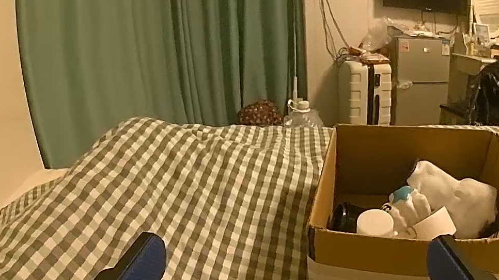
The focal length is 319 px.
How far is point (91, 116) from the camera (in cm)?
99.7
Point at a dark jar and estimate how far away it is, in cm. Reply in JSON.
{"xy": [345, 216], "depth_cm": 35.0}
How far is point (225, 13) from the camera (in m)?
2.133
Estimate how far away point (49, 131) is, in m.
0.734
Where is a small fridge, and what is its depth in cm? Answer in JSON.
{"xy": [419, 79], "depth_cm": 193.2}
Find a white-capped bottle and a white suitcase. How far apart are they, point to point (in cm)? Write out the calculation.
White-capped bottle: at (376, 222), depth ≈ 26.2 cm
White suitcase: at (365, 92), depth ≈ 189.6 cm
Difference across the image ≈ 52.9 cm
Depth difference = 189.6 − 26.2 = 163.4 cm
Total distance = √(difference across the image² + depth difference²) = √(52.9² + 163.4²) = 171.7 cm
